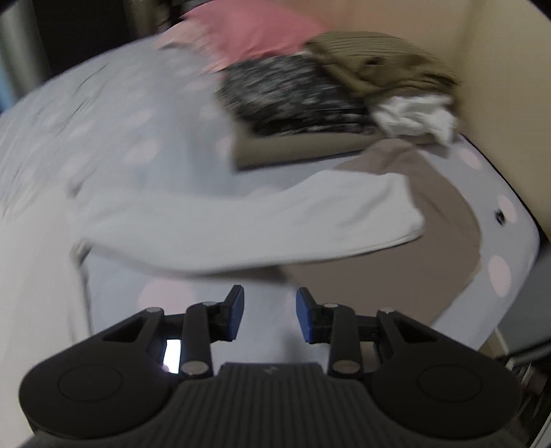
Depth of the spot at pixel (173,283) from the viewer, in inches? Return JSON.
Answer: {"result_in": 11.9}
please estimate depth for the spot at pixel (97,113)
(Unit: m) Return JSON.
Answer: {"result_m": 0.549}
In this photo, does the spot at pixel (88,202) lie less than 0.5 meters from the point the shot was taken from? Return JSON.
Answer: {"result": true}
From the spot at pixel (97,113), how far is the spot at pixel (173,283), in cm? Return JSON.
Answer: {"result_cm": 59.6}
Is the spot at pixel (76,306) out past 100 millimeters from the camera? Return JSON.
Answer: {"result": true}
